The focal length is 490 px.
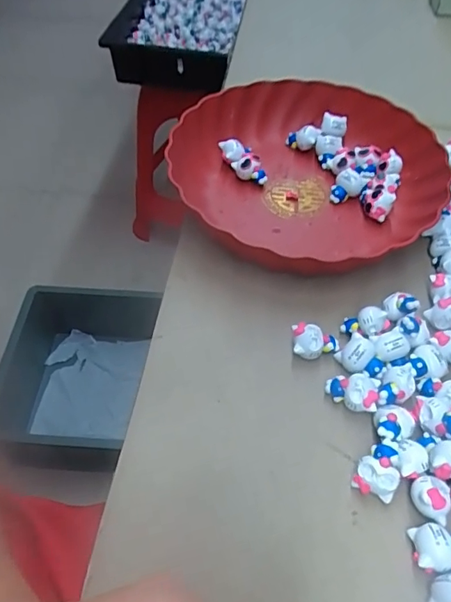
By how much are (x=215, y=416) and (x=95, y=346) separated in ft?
2.96

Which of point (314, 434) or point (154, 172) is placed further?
point (154, 172)

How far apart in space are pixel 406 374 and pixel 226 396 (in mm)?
123

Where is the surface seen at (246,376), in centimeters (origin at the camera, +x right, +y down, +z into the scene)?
(1.5, 5.5, 35.7)

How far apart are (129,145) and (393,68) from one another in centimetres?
65.8

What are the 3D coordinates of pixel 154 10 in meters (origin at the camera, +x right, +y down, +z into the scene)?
(-0.157, -0.642, 1.109)

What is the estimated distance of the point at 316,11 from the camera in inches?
32.37

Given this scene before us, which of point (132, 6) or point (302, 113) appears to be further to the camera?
point (132, 6)

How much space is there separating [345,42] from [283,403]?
2.631 ft

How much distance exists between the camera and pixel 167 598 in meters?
0.17

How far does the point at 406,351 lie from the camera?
35.7 cm

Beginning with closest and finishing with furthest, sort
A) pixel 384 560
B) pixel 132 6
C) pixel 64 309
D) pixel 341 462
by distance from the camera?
1. pixel 384 560
2. pixel 341 462
3. pixel 132 6
4. pixel 64 309

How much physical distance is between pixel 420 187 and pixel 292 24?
0.53 m

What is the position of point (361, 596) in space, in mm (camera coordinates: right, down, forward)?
(77, 167, 276)

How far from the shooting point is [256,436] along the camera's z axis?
0.33 meters

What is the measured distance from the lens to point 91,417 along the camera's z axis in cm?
111.5

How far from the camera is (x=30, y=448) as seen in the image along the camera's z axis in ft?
2.99

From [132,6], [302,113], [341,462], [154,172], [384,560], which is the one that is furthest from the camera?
[154,172]

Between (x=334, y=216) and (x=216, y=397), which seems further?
(x=334, y=216)

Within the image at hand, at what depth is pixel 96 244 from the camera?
1551 millimetres

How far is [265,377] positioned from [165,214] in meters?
1.07

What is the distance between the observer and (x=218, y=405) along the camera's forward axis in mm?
343

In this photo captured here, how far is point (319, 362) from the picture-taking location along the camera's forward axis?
36.4 centimetres
